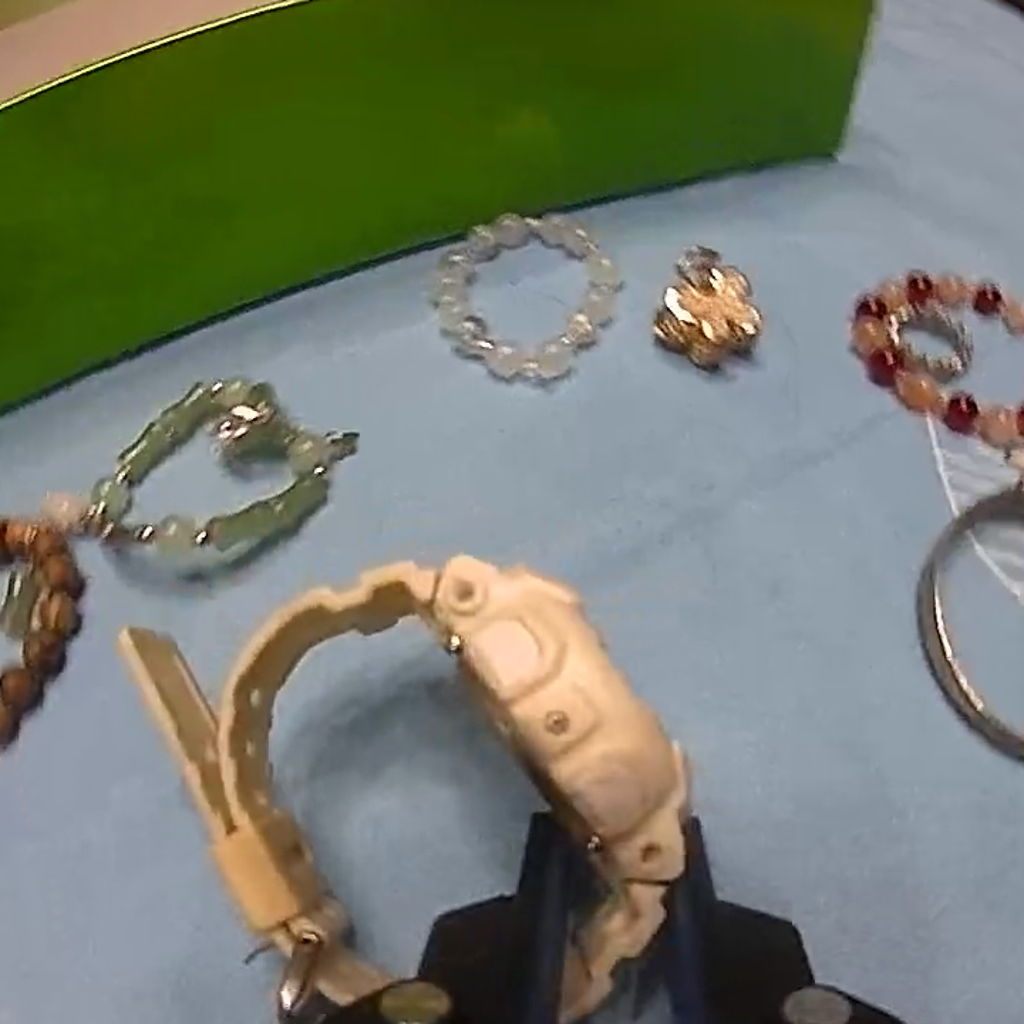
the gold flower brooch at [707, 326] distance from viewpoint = 175mm
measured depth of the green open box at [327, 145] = 160mm
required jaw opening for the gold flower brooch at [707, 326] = 23mm
